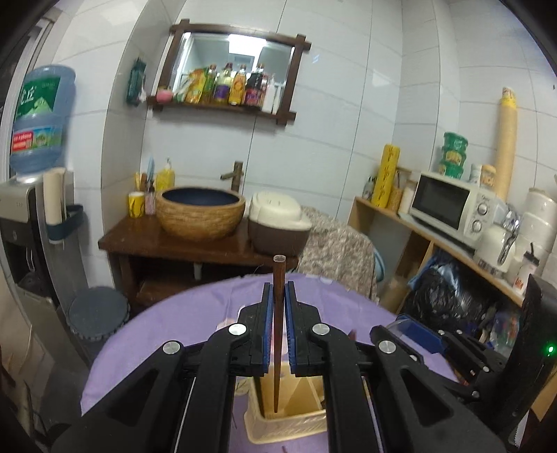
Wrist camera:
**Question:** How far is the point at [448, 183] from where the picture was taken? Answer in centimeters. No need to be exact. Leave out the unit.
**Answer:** 71

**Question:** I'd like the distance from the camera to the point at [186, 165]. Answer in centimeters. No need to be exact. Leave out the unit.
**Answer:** 100

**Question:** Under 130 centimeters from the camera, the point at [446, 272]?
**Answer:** Yes

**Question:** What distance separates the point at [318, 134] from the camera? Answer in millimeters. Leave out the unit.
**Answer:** 1092

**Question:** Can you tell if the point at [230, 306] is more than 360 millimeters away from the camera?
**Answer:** Yes

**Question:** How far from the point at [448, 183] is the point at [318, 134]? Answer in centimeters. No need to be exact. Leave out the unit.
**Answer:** 74

